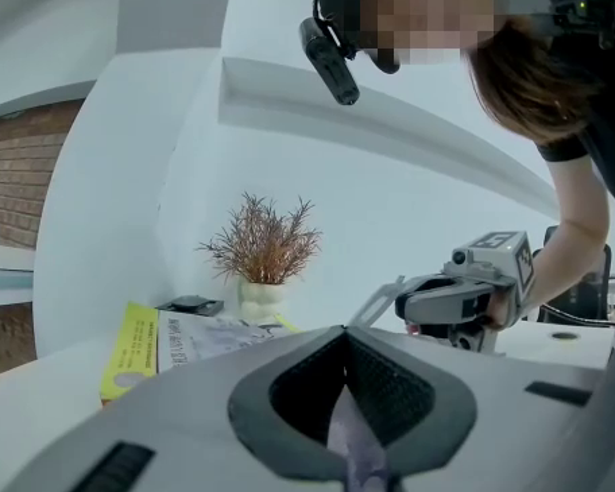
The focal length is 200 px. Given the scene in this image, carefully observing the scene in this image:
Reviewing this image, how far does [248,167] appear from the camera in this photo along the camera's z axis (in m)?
0.64

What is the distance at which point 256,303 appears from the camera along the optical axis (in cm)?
42.4

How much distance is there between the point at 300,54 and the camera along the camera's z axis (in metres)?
0.51

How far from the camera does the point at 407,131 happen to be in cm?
72.5

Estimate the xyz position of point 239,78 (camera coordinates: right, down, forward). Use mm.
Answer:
(-260, -567, 569)

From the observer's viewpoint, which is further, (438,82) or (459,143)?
(459,143)

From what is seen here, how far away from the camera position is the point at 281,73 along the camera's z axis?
1.757 ft

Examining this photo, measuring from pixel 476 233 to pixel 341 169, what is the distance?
2.418 ft

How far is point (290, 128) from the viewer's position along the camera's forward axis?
66.2 centimetres

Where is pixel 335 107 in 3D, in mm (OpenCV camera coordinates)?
(91, -531, 669)

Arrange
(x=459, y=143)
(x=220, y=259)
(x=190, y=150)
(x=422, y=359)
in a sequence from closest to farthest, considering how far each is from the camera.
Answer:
(x=422, y=359) → (x=220, y=259) → (x=190, y=150) → (x=459, y=143)

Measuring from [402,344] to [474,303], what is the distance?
0.13 metres

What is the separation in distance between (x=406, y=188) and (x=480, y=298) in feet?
2.21

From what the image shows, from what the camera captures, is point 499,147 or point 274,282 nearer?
point 274,282

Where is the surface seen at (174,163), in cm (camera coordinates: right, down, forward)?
(-31.4, -18.1, 42.0)

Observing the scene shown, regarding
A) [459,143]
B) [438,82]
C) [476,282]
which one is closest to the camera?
[476,282]

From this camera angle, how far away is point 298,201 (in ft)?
2.15

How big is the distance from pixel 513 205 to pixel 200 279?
161.1 cm

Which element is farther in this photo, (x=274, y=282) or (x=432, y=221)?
(x=432, y=221)

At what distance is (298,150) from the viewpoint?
66.3 cm

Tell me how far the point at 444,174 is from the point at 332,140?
0.55 metres

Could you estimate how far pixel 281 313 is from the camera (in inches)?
16.77

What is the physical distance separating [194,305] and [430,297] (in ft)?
1.43
